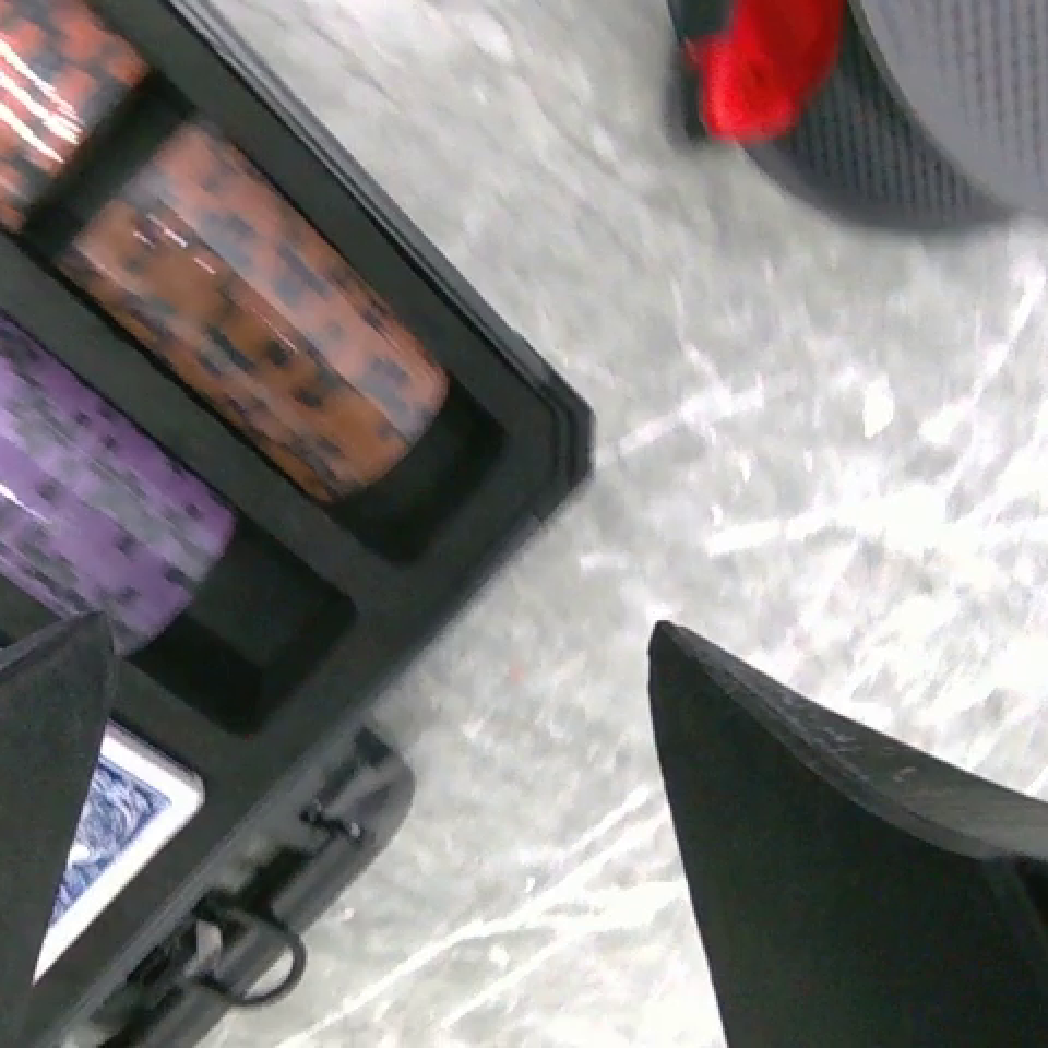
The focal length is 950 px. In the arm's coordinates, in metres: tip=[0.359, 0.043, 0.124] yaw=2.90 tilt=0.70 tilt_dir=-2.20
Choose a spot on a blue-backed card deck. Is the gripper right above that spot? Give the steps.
Blue-backed card deck: pixel (145, 795)
Going straight down, the gripper lands at: (306, 546)
Error right in the image ≈ -0.037 m
Error up in the image ≈ -0.052 m
Image right, in the arm's axes = (cos(yaw), sin(yaw)) = (cos(2.90), sin(2.90)) = (-0.971, 0.239)
Image up, in the arm's axes = (-sin(yaw), cos(yaw)) = (-0.239, -0.971)
Move = error right * image right + error up * image up = -0.037 * (-0.971, 0.239) + (-0.052) * (-0.239, -0.971) = (0.048, 0.042) m
Target = tip + move = (0.359, 0.043) + (0.048, 0.042) = (0.407, 0.085) m
Distance to move = sqrt(0.048^2 + 0.042^2) = 0.064 m
Lined up (within 0.02 m)? 0.064 >= 0.02, so no
